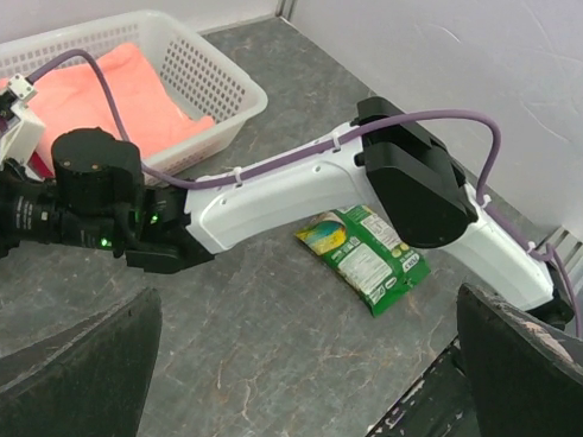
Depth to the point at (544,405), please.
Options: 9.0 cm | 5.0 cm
9.0 cm
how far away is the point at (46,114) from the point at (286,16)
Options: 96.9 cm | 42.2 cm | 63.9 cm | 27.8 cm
63.9 cm
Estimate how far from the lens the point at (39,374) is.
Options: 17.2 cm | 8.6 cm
8.6 cm
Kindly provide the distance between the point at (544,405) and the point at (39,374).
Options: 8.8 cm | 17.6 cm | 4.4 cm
8.8 cm
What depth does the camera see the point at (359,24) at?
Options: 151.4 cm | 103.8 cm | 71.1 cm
103.8 cm
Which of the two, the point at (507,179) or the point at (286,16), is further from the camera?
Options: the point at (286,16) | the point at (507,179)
the point at (286,16)
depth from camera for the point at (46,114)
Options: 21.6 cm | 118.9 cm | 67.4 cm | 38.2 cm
67.4 cm
